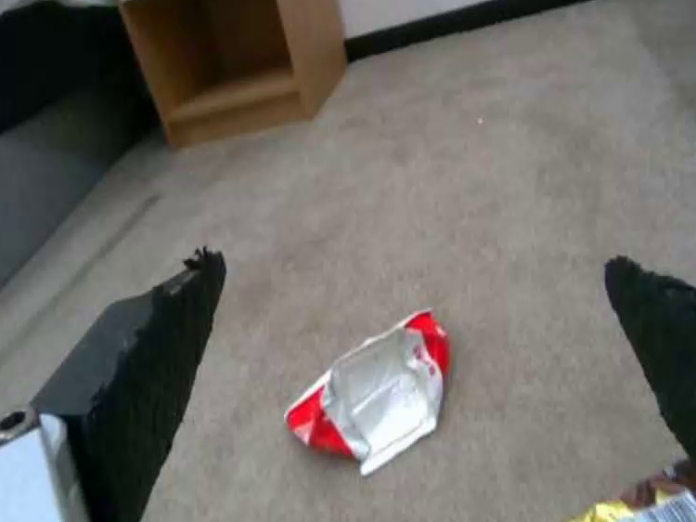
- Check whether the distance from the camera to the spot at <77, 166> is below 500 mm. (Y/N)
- N
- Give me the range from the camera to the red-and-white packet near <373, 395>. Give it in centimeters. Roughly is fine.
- 38 cm
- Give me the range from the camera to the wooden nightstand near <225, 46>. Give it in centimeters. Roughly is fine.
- 134 cm
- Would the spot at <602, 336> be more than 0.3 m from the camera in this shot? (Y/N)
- Y
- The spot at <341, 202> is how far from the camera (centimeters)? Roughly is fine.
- 72 cm
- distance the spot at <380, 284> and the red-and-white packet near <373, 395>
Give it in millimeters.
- 171 mm
